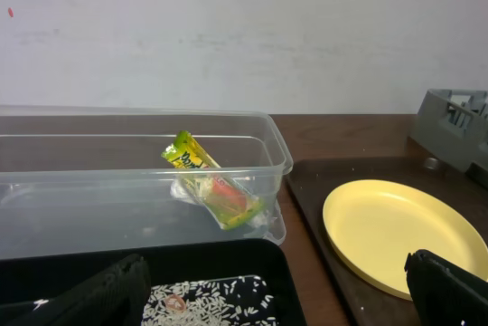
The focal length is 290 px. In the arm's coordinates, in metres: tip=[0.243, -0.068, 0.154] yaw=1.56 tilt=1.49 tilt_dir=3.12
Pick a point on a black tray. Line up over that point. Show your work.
Black tray: at (25, 280)
Spot straight below the gripper: below the image
Offset right in the image ~ -0.178 m
Offset up in the image ~ 0.084 m
Image right, in the arm's axes = (cos(yaw), sin(yaw)) = (cos(1.56), sin(1.56)) = (0.011, 1.000)
Image up, in the arm's axes = (-sin(yaw), cos(yaw)) = (-1.000, 0.011)
Move = offset right * image right + offset up * image up = -0.178 * (0.011, 1.000) + 0.084 * (-1.000, 0.011) = (-0.086, -0.177) m
Goal = tip + move = (0.243, -0.068) + (-0.086, -0.177) = (0.157, -0.245) m
Length of the move = sqrt((-0.086)**2 + (-0.177)**2) = 0.197 m
Lined up before moving (within 0.02 m)? 0.197 >= 0.02, so no
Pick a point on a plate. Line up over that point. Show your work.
Plate: at (387, 221)
Spot straight below the gripper: below the image
Offset right in the image ~ 0.163 m
Offset up in the image ~ 0.216 m
Image right, in the arm's axes = (cos(yaw), sin(yaw)) = (cos(1.56), sin(1.56)) = (0.011, 1.000)
Image up, in the arm's axes = (-sin(yaw), cos(yaw)) = (-1.000, 0.011)
Move = offset right * image right + offset up * image up = 0.163 * (0.011, 1.000) + 0.216 * (-1.000, 0.011) = (-0.214, 0.165) m
Goal = tip + move = (0.243, -0.068) + (-0.214, 0.165) = (0.029, 0.097) m
Length of the move = sqrt((-0.214)**2 + 0.165**2) = 0.270 m
Lined up before moving (within 0.02 m)? 0.270 >= 0.02, so no
